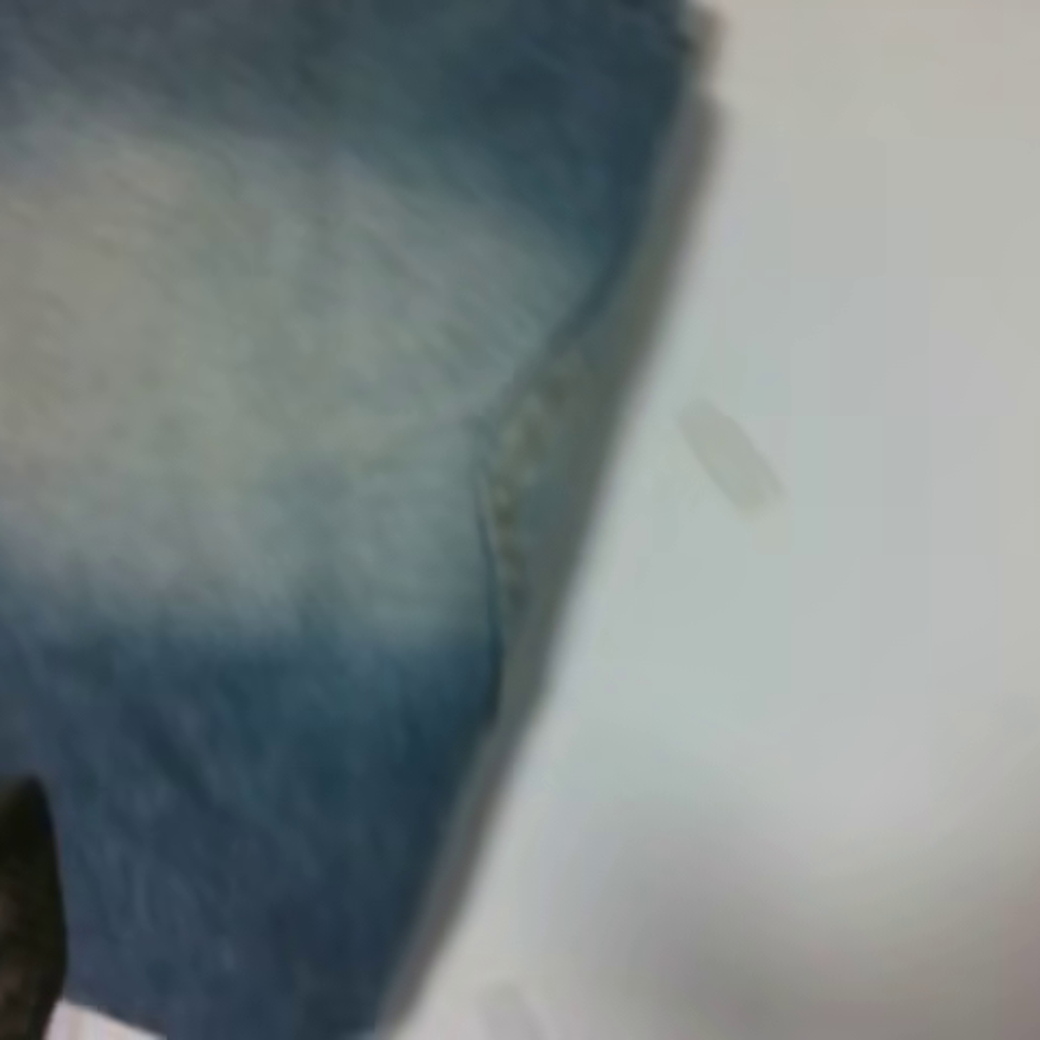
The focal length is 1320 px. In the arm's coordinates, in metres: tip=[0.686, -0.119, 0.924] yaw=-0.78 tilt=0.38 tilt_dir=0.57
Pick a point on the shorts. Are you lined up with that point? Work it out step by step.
Shorts: at (191, 544)
Going straight down, the gripper lands at: (441, 646)
Offset right in the image ≈ -0.049 m
Offset up in the image ≈ 0.021 m
Image right, in the arm's axes = (cos(yaw), sin(yaw)) = (cos(-0.78), sin(-0.78)) = (0.711, -0.703)
Image up, in the arm's axes = (-sin(yaw), cos(yaw)) = (0.703, 0.711)
Move = offset right × image right + offset up × image up = -0.049 × (0.711, -0.703) + 0.021 × (0.703, 0.711) = (-0.020, 0.049) m
Goal = tip + move = (0.686, -0.119) + (-0.020, 0.049) = (0.666, -0.070) m
Distance to move = √((-0.020)² + 0.049²) = 0.053 m
Lined up (within 0.02 m)? 0.053 ≥ 0.02, so no
